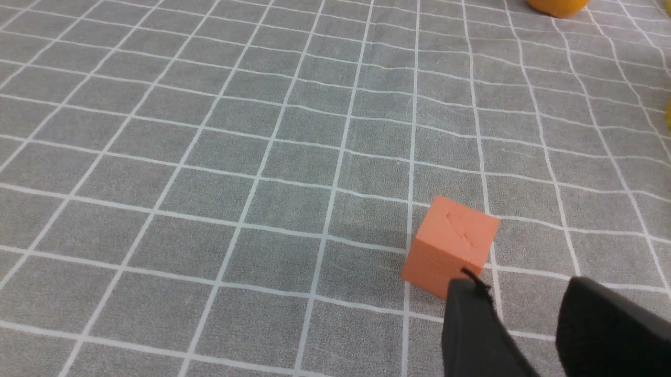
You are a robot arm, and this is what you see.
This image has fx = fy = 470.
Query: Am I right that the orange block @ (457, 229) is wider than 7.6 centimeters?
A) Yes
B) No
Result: B
